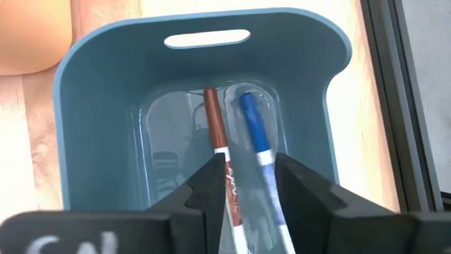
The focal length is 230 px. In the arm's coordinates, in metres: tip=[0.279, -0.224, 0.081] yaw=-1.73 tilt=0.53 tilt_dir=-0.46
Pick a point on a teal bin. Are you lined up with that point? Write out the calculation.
Teal bin: pixel (204, 20)
Going straight down, the gripper lands at: (223, 162)
Error right in the image ≈ -0.021 m
Error up in the image ≈ 0.064 m
Image right, in the arm's axes = (cos(yaw), sin(yaw)) = (cos(-1.73), sin(-1.73)) = (-0.159, -0.987)
Image up, in the arm's axes = (-sin(yaw), cos(yaw)) = (0.987, -0.159)
Move = error right × image right + error up × image up = -0.021 × (-0.159, -0.987) + 0.064 × (0.987, -0.159) = (0.067, 0.011) m
New position = tip + move = (0.279, -0.224) + (0.067, 0.011) = (0.346, -0.213) m
Length of the move = √(0.067² + 0.011²) = 0.068 m
Lined up (within 0.02 m)? 0.068 ≥ 0.02, so no
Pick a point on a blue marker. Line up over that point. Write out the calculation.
Blue marker: pixel (251, 127)
Going straight down, the gripper lands at: (223, 162)
Error right in the image ≈ 0.020 m
Error up in the image ≈ 0.026 m
Image right, in the arm's axes = (cos(yaw), sin(yaw)) = (cos(-1.73), sin(-1.73)) = (-0.159, -0.987)
Image up, in the arm's axes = (-sin(yaw), cos(yaw)) = (0.987, -0.159)
Move = error right × image right + error up × image up = 0.020 × (-0.159, -0.987) + 0.026 × (0.987, -0.159) = (0.022, -0.024) m
New position = tip + move = (0.279, -0.224) + (0.022, -0.024) = (0.301, -0.248) m
Length of the move = √(0.022² + (-0.024)²) = 0.033 m
Lined up before moving (within 0.02 m)? 0.033 ≥ 0.02, so no
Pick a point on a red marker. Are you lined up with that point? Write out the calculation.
Red marker: pixel (216, 127)
Going straight down, the gripper lands at: (223, 162)
Error right in the image ≈ -0.007 m
Error up in the image ≈ 0.024 m
Image right, in the arm's axes = (cos(yaw), sin(yaw)) = (cos(-1.73), sin(-1.73)) = (-0.159, -0.987)
Image up, in the arm's axes = (-sin(yaw), cos(yaw)) = (0.987, -0.159)
Move = error right × image right + error up × image up = -0.007 × (-0.159, -0.987) + 0.024 × (0.987, -0.159) = (0.025, 0.003) m
New position = tip + move = (0.279, -0.224) + (0.025, 0.003) = (0.304, -0.221) m
Length of the move = √(0.025² + 0.003²) = 0.025 m
Lined up (within 0.02 m)? 0.025 ≥ 0.02, so no
